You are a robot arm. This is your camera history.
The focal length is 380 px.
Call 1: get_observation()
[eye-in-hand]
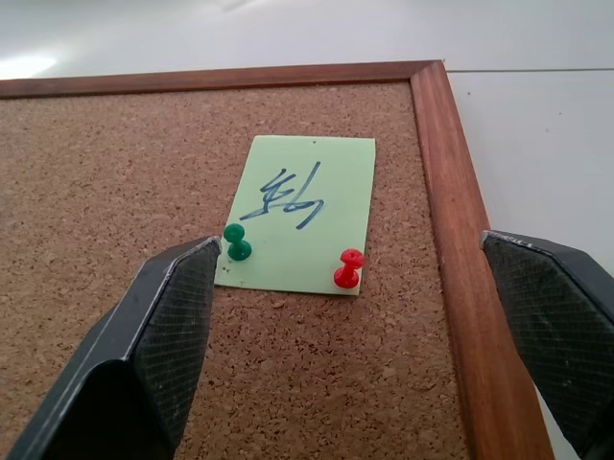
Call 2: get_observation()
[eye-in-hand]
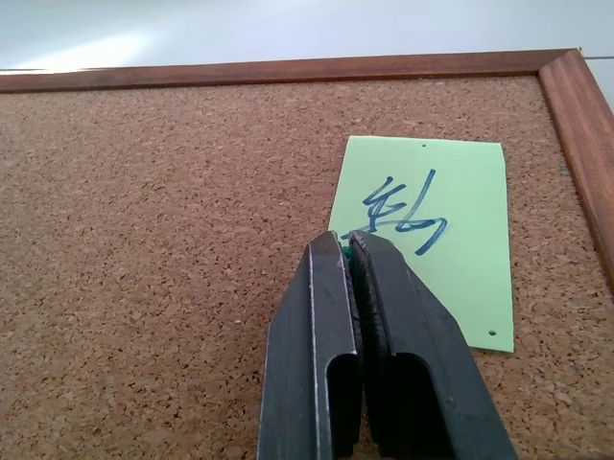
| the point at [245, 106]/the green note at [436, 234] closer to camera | The green note at [436, 234]. |
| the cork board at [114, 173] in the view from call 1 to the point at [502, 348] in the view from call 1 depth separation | 6 cm. |
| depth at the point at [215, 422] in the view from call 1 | 10 cm. |
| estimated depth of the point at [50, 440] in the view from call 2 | 9 cm. |
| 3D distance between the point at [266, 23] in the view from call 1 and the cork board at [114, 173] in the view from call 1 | 18 cm. |
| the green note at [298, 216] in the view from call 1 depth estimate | 14 cm. |
